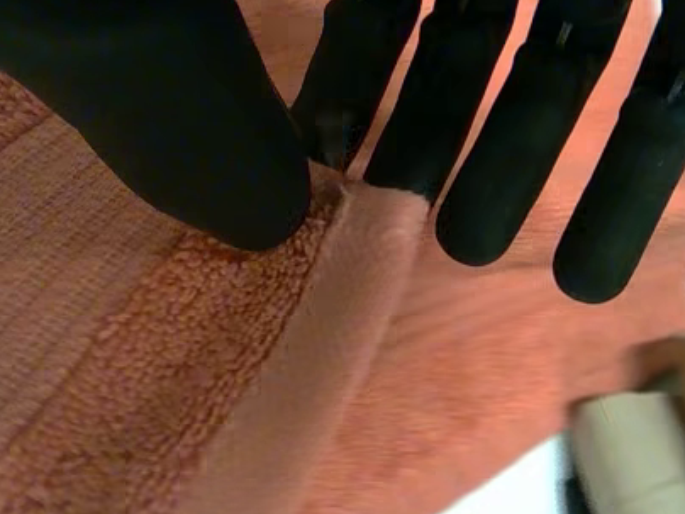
### Out of the surface at x=453, y=343 and the surface at x=594, y=331, which is closer in?
A. the surface at x=594, y=331
B. the surface at x=453, y=343
B.

### Depth ordering question: the surface at x=677, y=309 in front of the surface at x=470, y=389 relative to the camera?
A. No
B. Yes
A.

### If you measured from the camera, would the surface at x=533, y=509 or the surface at x=621, y=335 be closer?
A. the surface at x=621, y=335
B. the surface at x=533, y=509
B.

### Between the surface at x=470, y=389 and the surface at x=533, y=509, what's the distance?
A. 5 centimetres
B. 3 centimetres
A.

### please estimate depth for the surface at x=478, y=284
A. 46 centimetres
B. 22 centimetres
C. 10 centimetres
D. 5 centimetres
B.

### Distance from the surface at x=621, y=335 to the surface at x=677, y=309?
A. 9 centimetres
B. 26 centimetres
C. 5 centimetres
D. 15 centimetres
C.

### Tell me the distance between the surface at x=594, y=331 and the surface at x=478, y=284.
A. 7 centimetres
B. 3 centimetres
A.

